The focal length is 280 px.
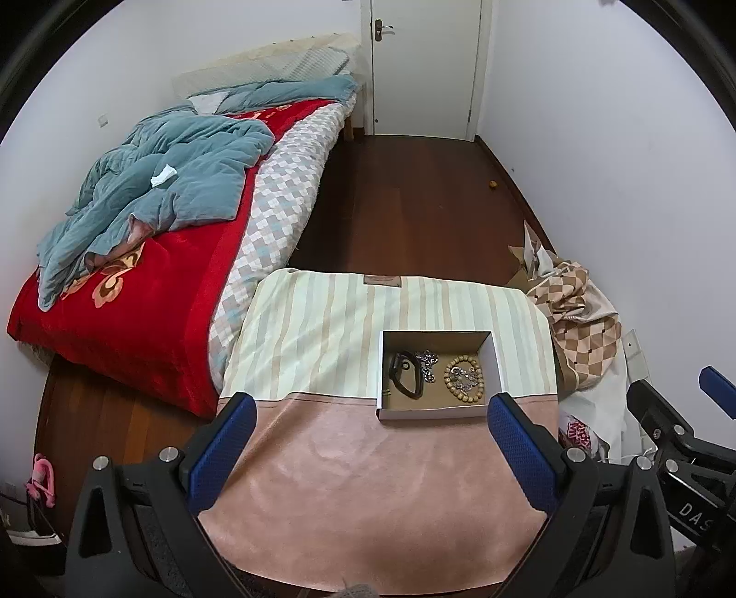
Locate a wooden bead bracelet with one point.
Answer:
(465, 380)

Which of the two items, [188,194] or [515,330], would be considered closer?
[515,330]

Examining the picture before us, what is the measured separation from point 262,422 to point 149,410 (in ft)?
2.762

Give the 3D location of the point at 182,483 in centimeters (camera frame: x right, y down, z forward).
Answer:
(-5.4, 4.9, 5.6)

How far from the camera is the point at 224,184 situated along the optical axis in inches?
24.26

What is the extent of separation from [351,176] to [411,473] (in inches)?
65.64

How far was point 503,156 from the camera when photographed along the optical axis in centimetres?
156.8

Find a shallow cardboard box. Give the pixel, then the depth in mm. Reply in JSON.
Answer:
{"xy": [490, 357], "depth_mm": 409}

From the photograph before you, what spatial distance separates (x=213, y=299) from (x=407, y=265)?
0.869m

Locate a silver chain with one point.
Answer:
(428, 364)

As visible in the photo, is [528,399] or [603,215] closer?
[528,399]

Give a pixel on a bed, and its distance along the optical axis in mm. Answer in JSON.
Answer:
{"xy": [138, 285], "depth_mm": 493}

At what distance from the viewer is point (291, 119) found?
105.5cm

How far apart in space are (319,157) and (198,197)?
513 mm

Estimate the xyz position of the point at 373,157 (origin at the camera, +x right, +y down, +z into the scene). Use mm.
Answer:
(19, -1084, 1774)

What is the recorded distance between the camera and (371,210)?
1.414 meters

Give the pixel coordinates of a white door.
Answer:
(426, 65)

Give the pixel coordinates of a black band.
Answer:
(407, 380)

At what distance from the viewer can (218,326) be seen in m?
0.466

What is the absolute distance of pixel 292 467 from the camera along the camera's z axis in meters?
0.364

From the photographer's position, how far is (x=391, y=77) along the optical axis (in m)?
1.581

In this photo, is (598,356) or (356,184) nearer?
(598,356)

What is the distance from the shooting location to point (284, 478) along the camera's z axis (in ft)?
1.162
